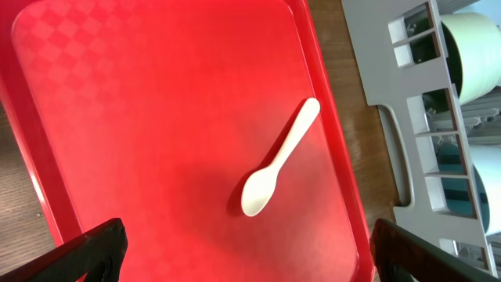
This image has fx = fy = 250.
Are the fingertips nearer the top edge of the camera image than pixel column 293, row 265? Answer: Yes.
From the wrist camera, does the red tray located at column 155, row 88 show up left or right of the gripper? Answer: Left.
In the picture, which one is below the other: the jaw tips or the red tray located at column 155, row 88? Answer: The jaw tips appear below the red tray located at column 155, row 88 in the picture.
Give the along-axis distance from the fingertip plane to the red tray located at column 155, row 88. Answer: 16.0 cm more.
